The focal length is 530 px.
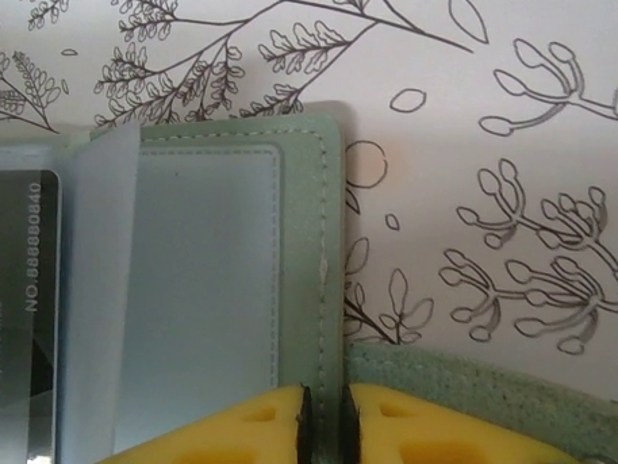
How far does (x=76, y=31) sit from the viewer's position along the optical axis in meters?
0.122

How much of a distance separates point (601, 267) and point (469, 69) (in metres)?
0.038

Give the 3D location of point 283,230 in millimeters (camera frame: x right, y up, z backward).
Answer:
(-5, 0, -98)

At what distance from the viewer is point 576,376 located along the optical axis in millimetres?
83

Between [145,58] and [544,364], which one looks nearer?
[544,364]

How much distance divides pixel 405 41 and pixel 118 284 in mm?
74

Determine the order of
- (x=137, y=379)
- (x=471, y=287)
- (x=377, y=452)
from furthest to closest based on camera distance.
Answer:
(x=137, y=379) > (x=471, y=287) > (x=377, y=452)

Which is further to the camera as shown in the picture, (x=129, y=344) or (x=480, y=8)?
(x=129, y=344)

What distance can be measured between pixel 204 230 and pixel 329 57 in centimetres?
4.1

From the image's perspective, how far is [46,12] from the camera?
0.126m

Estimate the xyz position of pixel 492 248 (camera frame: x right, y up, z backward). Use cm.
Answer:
(3.1, -0.3, -8.7)

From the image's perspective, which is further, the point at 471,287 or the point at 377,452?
the point at 471,287

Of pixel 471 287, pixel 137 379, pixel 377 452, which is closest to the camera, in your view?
pixel 377 452

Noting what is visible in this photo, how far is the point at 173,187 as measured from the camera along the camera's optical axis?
0.106 m

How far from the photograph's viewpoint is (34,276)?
111 mm

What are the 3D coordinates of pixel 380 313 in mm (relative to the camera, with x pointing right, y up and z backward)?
(13, -14, -95)

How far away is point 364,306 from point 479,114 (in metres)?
0.039

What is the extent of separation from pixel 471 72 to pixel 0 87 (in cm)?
11.5

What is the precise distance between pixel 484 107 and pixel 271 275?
48mm

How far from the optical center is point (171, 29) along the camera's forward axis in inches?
4.40

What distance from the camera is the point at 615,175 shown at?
8.0 cm

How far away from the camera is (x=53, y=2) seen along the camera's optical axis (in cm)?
12.5

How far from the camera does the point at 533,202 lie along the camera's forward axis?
8.5cm
